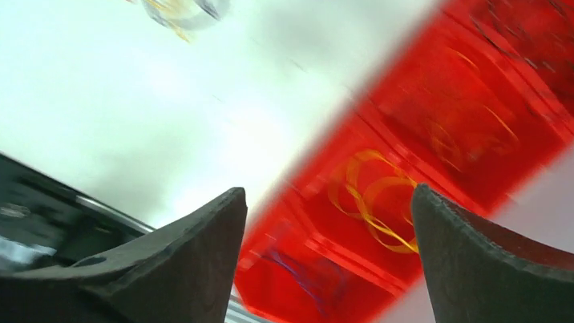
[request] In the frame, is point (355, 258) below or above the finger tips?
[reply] In the frame, point (355, 258) is below the finger tips.
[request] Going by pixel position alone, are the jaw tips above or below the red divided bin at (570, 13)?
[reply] The jaw tips appear below the red divided bin at (570, 13) in the camera image.
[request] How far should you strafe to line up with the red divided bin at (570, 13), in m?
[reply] I'd say 0.237 metres to the right.
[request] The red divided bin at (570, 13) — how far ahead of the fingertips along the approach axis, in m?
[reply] 0.240 metres along the approach axis.
